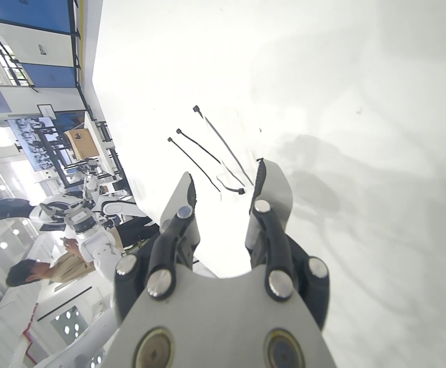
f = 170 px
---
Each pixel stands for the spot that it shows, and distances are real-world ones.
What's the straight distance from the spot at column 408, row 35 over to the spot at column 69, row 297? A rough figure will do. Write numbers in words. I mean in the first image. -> six thousand five hundred nineteen millimetres
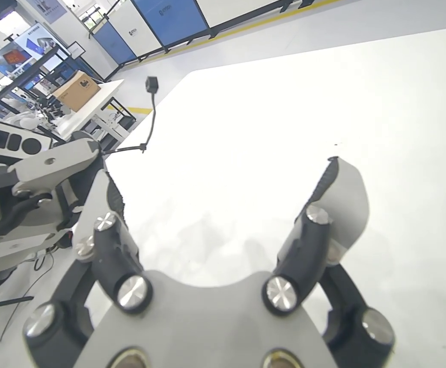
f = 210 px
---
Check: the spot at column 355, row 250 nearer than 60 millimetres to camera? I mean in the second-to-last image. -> no
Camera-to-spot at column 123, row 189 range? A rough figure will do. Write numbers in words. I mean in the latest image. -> four hundred thirty millimetres
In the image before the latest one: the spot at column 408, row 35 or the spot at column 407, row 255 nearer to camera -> the spot at column 408, row 35
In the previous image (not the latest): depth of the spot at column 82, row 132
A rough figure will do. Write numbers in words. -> one thousand five hundred eight millimetres
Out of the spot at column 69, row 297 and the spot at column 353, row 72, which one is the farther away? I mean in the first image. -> the spot at column 69, row 297
